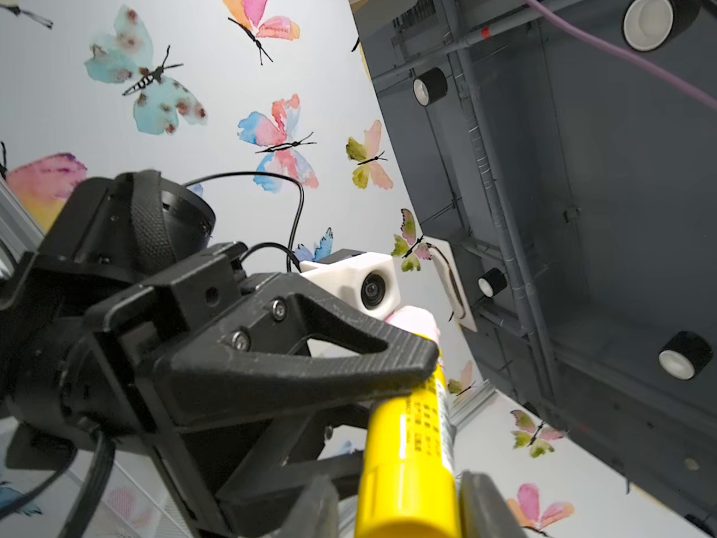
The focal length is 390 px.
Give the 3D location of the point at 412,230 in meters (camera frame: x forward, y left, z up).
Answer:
(0.797, -0.115, 0.073)

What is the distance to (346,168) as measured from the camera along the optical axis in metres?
0.714

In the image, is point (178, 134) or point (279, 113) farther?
point (279, 113)

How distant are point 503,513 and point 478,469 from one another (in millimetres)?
816

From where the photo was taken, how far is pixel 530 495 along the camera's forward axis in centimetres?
69.5

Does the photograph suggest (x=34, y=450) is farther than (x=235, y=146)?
No

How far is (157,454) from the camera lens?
0.137m

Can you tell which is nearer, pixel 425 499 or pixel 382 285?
pixel 425 499

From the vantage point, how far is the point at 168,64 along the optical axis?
56.5cm

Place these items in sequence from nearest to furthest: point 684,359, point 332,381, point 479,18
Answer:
point 332,381 → point 684,359 → point 479,18

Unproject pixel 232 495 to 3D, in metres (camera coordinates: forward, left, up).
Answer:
(0.131, 0.041, -0.070)

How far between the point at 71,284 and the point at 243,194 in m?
0.462

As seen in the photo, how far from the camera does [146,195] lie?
19.5 centimetres

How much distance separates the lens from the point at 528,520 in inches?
26.16

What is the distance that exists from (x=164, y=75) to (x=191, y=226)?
45.6 cm

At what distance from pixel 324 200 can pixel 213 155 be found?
191 millimetres

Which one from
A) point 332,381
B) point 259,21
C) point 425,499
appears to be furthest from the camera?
point 259,21

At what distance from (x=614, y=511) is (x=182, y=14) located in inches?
38.00

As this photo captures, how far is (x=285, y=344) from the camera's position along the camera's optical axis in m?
0.145

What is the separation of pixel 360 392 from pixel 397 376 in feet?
0.038

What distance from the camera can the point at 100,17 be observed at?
520 mm

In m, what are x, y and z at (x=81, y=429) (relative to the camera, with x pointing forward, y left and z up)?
(0.165, 0.111, -0.061)

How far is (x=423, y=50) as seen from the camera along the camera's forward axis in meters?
2.457
